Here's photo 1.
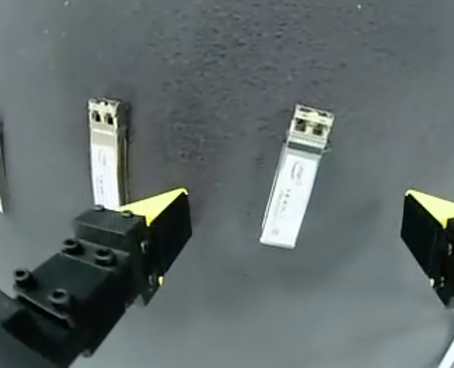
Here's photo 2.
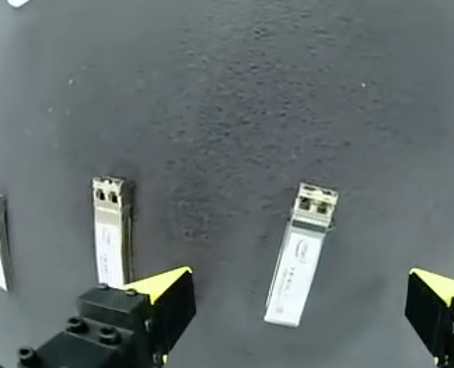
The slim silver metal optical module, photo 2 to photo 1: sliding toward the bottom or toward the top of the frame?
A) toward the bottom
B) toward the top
B

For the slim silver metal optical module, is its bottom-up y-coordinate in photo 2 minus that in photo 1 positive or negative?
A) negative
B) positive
A

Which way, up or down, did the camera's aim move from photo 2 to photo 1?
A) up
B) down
B

